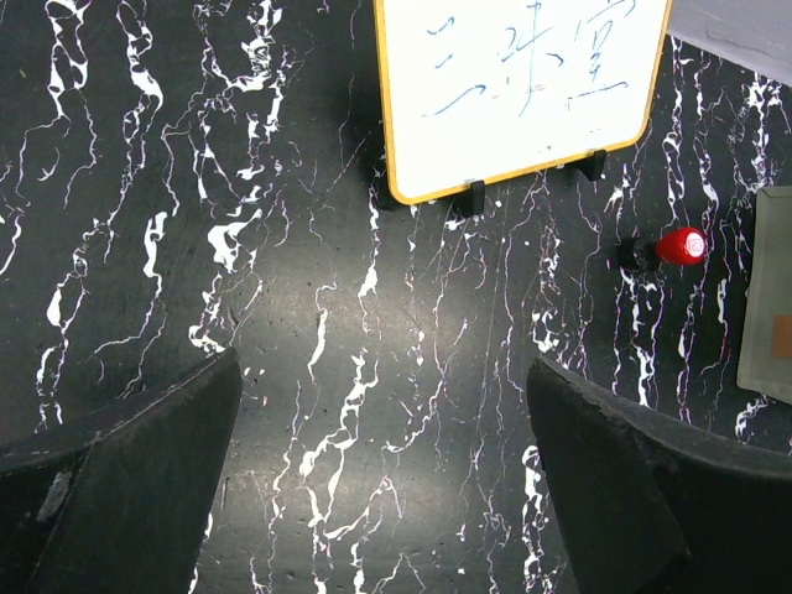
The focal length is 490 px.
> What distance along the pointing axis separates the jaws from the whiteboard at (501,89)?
12.3in
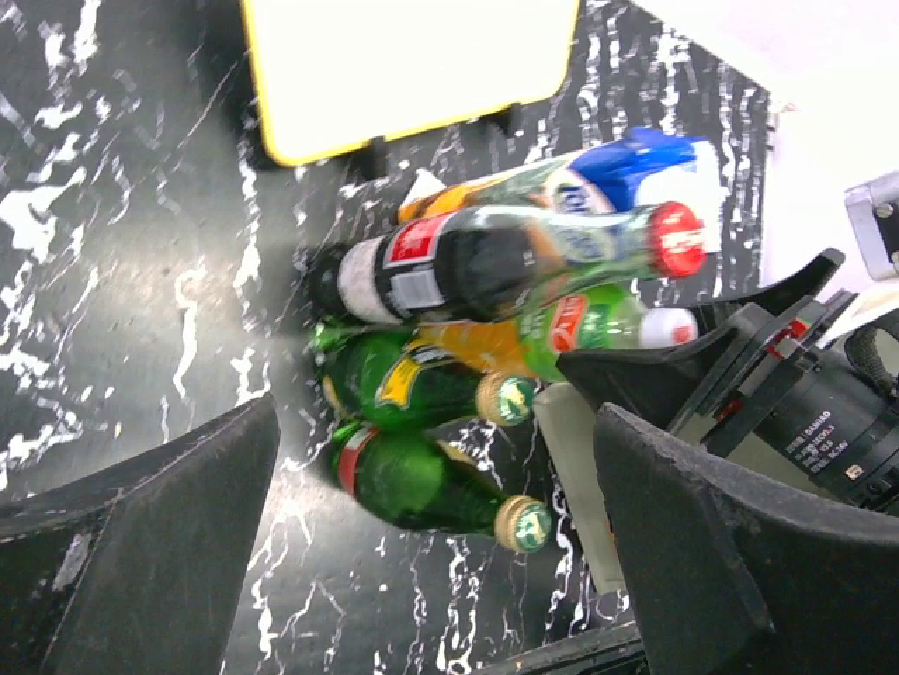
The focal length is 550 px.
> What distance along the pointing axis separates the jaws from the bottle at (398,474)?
3.1in
